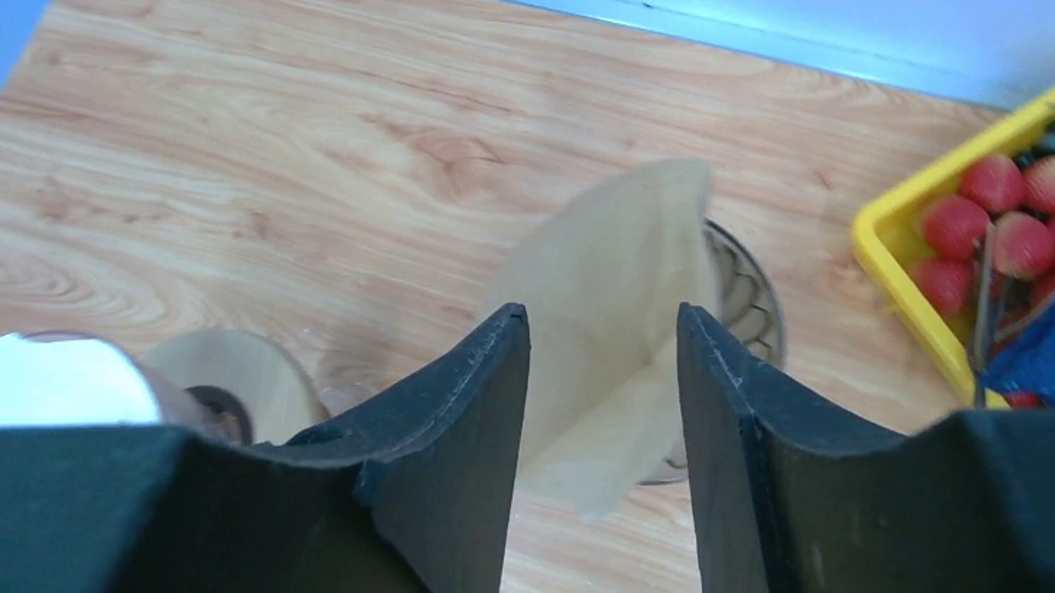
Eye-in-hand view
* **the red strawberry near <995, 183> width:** 3.6 cm.
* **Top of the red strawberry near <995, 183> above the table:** 7.4 cm.
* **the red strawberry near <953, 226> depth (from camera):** 37.9 cm.
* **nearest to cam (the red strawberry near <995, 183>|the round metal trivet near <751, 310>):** The round metal trivet.
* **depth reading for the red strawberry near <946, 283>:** 38.5 cm.
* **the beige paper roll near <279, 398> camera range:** 30.6 cm.
